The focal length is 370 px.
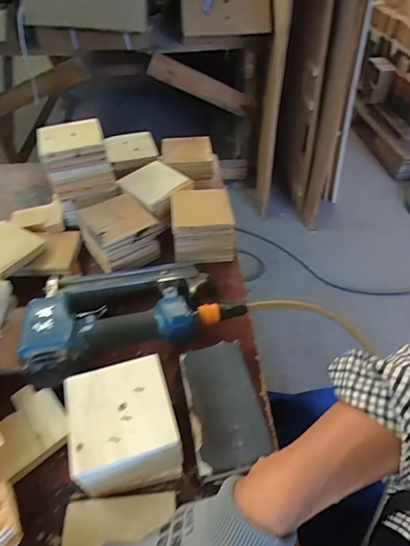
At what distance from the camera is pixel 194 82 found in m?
1.305

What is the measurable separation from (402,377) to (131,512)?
27.7 cm

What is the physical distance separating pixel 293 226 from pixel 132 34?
3.081ft

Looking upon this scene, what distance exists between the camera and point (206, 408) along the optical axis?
396 mm

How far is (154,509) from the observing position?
35.1 centimetres

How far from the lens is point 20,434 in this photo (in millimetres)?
391

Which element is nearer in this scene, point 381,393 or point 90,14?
point 381,393

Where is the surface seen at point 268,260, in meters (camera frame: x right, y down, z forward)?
(0.254, -0.051, 1.457)

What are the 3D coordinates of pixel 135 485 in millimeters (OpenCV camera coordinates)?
(-69, 210, 361)

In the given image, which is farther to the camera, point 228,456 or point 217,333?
point 217,333

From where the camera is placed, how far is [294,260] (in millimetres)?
1458

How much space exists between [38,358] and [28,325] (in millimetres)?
44

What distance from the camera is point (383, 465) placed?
28.5cm

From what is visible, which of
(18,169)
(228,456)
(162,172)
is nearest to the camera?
(228,456)

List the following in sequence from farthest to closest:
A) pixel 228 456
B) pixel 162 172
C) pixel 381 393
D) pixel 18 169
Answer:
pixel 18 169 > pixel 162 172 > pixel 228 456 > pixel 381 393

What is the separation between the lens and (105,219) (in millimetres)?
529

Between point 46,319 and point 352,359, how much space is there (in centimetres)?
32.5

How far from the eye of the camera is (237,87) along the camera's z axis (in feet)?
4.547

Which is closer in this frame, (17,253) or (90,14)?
(17,253)

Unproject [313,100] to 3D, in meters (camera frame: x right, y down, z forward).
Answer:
(0.399, -0.633, 1.341)

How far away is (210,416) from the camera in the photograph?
390 mm

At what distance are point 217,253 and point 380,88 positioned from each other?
6.689 feet

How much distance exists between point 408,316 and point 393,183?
82.8 centimetres
